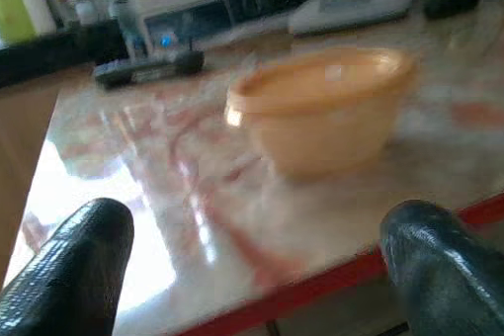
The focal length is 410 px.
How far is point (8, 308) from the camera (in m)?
0.062
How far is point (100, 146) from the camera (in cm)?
44.9
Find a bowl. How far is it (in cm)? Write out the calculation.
Pixel: (319, 109)
Endpoints: (246, 131), (408, 92)
Size in pixels = sqrt((408 - 246)^2 + (131 - 92)^2) = 167 px
Actual size: about 10.6 cm
Depth = focal length * actual size / size in pixels = 410 * 10.6 / 167 = 26.0 cm
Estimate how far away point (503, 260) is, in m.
0.070
